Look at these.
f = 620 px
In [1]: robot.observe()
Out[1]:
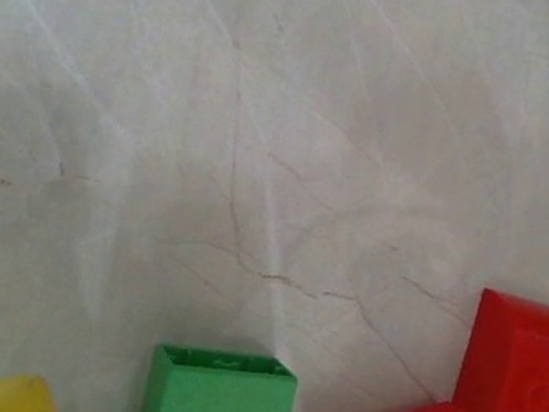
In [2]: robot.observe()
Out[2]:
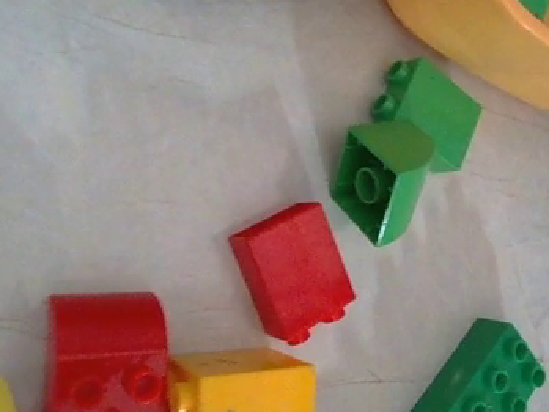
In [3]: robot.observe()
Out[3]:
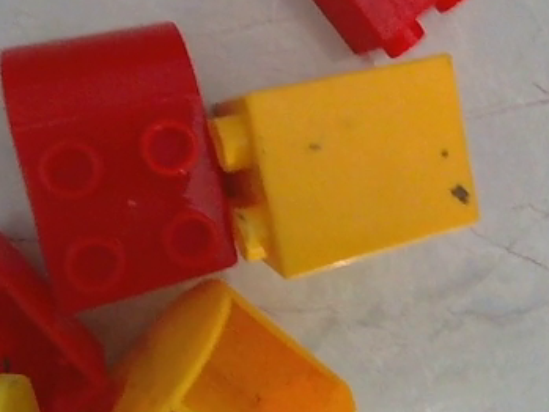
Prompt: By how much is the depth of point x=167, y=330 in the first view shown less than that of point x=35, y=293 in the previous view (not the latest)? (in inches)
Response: 1.4 inches

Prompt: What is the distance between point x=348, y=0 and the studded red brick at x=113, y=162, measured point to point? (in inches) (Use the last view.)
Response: 2.2 inches

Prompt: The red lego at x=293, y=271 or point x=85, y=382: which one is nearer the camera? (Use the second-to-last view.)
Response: point x=85, y=382

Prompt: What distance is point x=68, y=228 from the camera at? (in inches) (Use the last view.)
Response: 4.1 inches

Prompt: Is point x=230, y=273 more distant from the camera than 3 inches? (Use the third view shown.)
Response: yep

